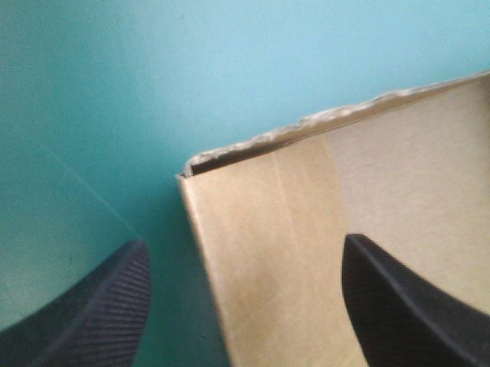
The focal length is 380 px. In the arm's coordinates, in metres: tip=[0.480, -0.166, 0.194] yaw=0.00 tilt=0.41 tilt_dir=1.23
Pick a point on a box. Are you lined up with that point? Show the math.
Box: at (392, 167)
Spot straight below the gripper: (220, 223)
Gap right in the image ≈ 0.104 m
Gap up in the image ≈ 0.030 m
Image right, in the arm's axes = (cos(yaw), sin(yaw)) = (cos(0.00), sin(0.00)) = (1.000, 0.000)
Image up, in the arm's axes = (-sin(yaw), cos(yaw)) = (0.000, 1.000)
Move = gap right × image right + gap up × image up = 0.104 × (1.000, 0.000) + 0.030 × (0.000, 1.000) = (0.104, 0.030) m
New position = tip + move = (0.480, -0.166) + (0.104, 0.030) = (0.584, -0.136) m
Distance to move = √(0.104² + 0.030²) = 0.108 m
Lined up (within 0.02 m)? 0.108 ≥ 0.02, so no
